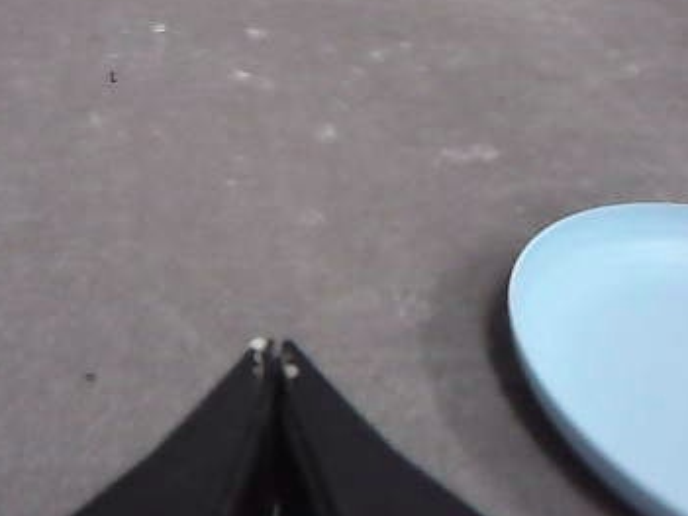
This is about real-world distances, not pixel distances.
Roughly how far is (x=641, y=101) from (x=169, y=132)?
0.316 metres

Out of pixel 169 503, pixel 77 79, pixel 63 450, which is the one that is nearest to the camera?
pixel 169 503

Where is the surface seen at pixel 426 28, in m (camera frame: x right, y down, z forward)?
(0.061, -0.169, 0.651)

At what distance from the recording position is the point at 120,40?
1.818 feet

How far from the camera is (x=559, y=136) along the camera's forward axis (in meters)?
0.531

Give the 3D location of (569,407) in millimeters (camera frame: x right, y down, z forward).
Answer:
(79, 52, 328)

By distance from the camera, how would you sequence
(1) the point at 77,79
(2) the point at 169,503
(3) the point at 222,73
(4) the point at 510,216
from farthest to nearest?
(3) the point at 222,73 > (1) the point at 77,79 > (4) the point at 510,216 > (2) the point at 169,503

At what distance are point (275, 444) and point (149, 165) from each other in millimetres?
335

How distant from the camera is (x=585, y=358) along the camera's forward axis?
0.353 m

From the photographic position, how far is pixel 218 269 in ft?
1.210

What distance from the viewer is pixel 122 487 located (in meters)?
0.089

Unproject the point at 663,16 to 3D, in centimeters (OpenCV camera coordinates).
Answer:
(26.4, -20.1, 75.1)

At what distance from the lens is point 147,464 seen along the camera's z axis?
0.094 m

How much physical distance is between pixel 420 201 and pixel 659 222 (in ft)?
0.355

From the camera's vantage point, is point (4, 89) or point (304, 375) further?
point (4, 89)

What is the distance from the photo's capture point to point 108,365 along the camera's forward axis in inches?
12.29

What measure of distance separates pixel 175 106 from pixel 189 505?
42.4 centimetres

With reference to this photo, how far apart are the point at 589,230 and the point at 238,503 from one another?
0.329m

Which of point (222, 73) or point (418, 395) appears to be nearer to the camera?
point (418, 395)

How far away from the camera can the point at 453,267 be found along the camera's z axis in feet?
1.308

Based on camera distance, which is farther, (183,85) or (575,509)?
(183,85)

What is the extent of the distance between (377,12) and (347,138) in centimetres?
21.6

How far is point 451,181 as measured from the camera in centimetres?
46.5
